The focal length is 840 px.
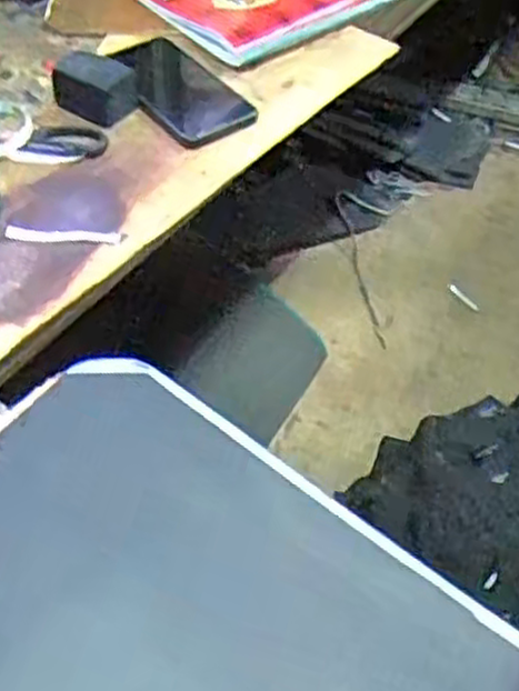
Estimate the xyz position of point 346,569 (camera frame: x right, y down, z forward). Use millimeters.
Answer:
(47, 123, 466)

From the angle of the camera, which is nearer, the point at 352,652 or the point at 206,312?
the point at 352,652

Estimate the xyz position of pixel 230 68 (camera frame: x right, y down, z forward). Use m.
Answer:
(-0.027, -0.260, 0.779)

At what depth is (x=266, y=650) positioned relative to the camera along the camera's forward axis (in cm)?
44.3

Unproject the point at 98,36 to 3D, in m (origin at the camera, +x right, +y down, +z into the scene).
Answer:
(-0.160, -0.308, 0.822)

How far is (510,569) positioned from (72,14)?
0.81m

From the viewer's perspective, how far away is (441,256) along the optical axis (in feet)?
5.66

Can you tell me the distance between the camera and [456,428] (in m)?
1.12

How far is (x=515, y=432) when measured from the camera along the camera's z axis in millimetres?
1103

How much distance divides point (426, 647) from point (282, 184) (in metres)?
1.32

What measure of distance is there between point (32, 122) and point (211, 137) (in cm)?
16.1

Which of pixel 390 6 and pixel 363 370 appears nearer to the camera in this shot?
pixel 390 6

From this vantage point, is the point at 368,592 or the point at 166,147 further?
the point at 166,147

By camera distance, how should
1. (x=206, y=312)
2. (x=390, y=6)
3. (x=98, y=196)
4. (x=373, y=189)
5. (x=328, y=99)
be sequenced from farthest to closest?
1. (x=373, y=189)
2. (x=206, y=312)
3. (x=390, y=6)
4. (x=328, y=99)
5. (x=98, y=196)

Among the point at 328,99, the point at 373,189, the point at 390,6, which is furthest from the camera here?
the point at 373,189

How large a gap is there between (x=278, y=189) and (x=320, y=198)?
0.10m

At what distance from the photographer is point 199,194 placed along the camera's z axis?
67.5 centimetres

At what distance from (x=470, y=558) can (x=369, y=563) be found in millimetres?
629

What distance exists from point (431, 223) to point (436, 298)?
0.20 m

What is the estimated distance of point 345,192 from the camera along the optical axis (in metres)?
1.74

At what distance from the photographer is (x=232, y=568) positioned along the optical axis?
0.47 metres

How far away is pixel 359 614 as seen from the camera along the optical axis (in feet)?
1.48

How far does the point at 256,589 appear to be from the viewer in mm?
460
